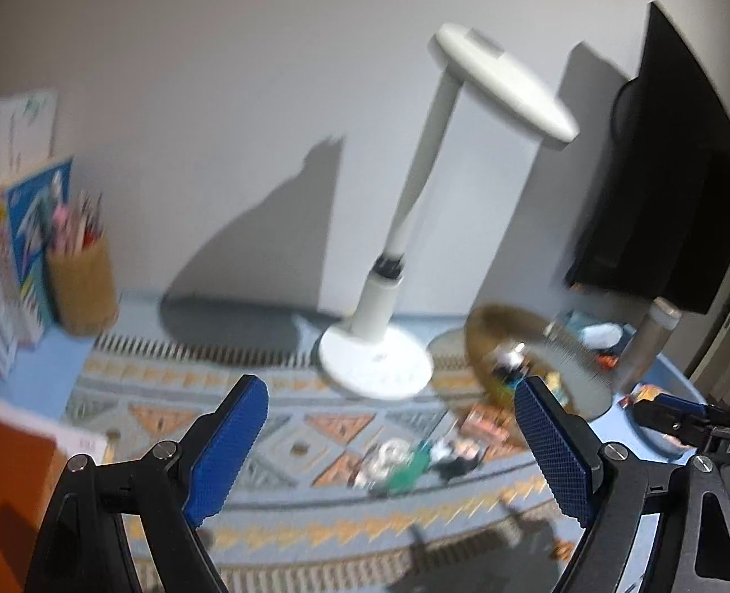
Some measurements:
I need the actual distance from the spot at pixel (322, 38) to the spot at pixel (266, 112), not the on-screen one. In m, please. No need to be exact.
I get 0.11 meters.
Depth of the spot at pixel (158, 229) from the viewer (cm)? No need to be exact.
The spot at pixel (158, 229) sits about 40 centimeters away.
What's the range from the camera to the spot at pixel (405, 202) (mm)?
Roughly 388 millimeters from the viewpoint.
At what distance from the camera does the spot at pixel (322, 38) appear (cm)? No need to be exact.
I'd say 32 centimeters.
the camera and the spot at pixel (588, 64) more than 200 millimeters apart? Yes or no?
Yes.
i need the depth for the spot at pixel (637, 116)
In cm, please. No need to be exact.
That's 34 centimeters.
